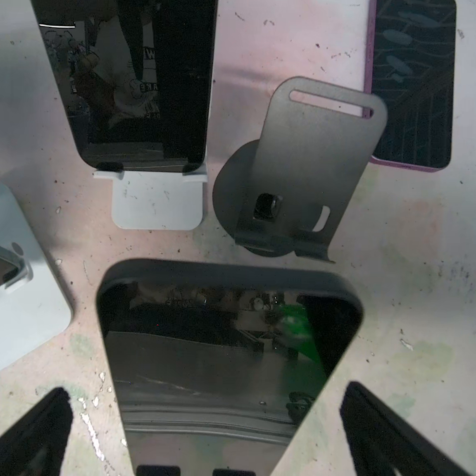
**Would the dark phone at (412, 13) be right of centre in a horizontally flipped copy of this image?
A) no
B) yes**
A) no

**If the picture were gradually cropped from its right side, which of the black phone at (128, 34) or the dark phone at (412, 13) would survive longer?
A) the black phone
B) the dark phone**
A) the black phone

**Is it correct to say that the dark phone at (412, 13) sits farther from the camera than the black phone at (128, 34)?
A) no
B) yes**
B) yes

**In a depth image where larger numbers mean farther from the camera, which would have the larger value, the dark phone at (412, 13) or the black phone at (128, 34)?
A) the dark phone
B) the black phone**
A) the dark phone

